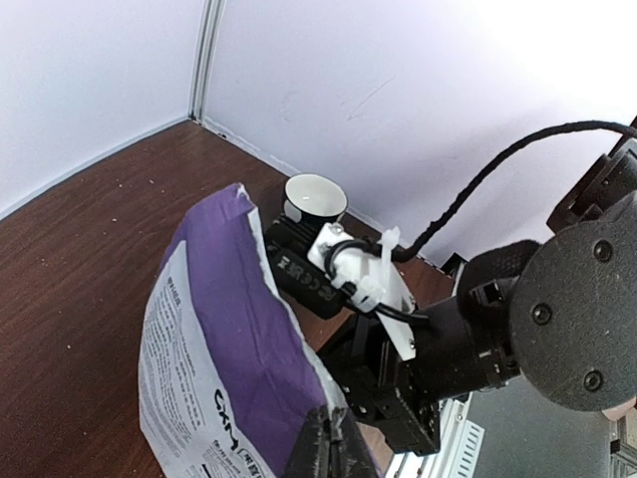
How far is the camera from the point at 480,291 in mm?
159

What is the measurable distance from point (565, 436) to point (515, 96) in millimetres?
611

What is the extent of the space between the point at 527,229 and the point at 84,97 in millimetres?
870

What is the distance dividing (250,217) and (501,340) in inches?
5.19

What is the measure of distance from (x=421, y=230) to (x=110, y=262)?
0.581 m

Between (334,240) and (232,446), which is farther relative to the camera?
(334,240)

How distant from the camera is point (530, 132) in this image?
18.82 inches

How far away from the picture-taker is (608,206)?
130 mm

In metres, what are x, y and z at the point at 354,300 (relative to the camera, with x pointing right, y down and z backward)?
(0.018, 0.031, -0.169)

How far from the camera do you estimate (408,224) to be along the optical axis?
27.19 inches

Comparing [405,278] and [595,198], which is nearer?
[595,198]

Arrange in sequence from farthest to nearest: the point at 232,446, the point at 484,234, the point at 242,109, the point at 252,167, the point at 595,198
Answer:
the point at 242,109 > the point at 252,167 > the point at 484,234 > the point at 595,198 > the point at 232,446

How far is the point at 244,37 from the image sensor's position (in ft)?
2.071

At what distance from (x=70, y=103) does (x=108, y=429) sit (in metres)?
0.528

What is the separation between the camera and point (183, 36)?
0.604m

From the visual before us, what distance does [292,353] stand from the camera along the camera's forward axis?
101 mm

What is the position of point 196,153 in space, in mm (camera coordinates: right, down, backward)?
(-256, -180, -661)

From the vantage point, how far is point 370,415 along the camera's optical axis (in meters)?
0.162

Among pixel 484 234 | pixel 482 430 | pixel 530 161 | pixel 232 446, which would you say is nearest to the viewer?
pixel 232 446

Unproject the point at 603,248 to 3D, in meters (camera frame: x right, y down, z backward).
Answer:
(0.082, 0.002, -0.074)

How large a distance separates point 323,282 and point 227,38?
0.706 m

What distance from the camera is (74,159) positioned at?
1.742ft

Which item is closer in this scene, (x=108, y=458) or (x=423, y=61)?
(x=108, y=458)
